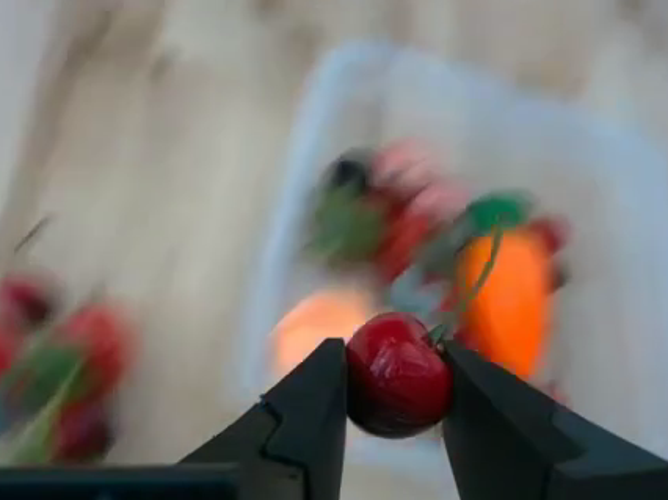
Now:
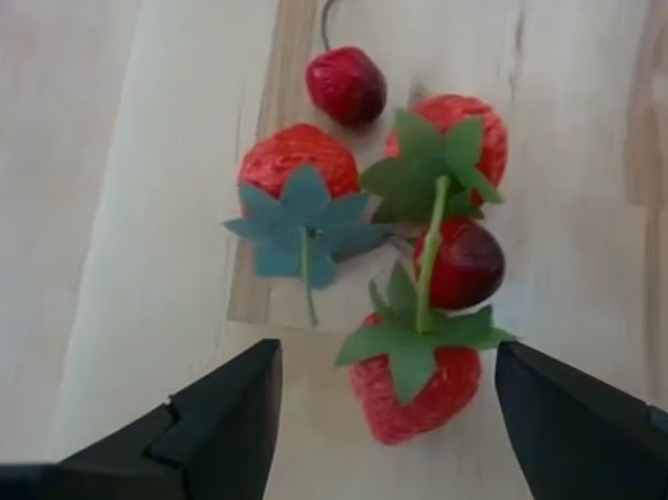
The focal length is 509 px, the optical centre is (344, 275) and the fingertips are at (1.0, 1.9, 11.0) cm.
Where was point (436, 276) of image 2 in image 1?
[51, 437]
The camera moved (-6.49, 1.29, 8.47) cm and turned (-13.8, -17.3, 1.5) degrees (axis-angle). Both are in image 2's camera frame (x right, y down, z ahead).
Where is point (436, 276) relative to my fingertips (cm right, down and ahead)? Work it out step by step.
Same point in image 1: (51, 437)
Lens distortion: small
Corrected for the turn = (51, 437) rotated by (13.8, 17.3, -1.5) degrees = (240, 303)
Disparity in x = 240 - 436 = -196 px
Pixels from centre = 240 - 344 = -104 px
Depth = (focal length * move right - pixels from centre * move ahead) / disparity = (509 * (-6.49) - (-104) * 8.47) / (-196) = (-3303.41 - (-880.88)) / (-196) = -2422.53 / (-196) = 12.4 cm
Right of the camera = (x - centre x) * depth / focal length = (436 - 344) * 12.4 / 509 = 2.2 cm
Down from the camera = (y - centre y) * depth / focal length = (276 - 275) * 12.4 / 509 = 0.0 cm
From the fingertips = (right, down, depth) - fingertips = (2.2, 0.0, 12.4) - (1.0, 1.9, 11.0) = (1.2, -1.9, 1.4) cm
Would the fingertips close on that exact spot? no
